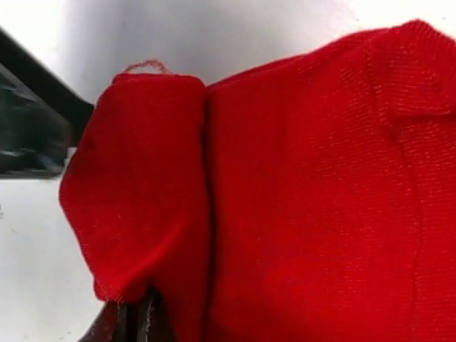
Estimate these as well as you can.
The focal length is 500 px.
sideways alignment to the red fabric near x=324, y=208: 4.2 centimeters to the right.
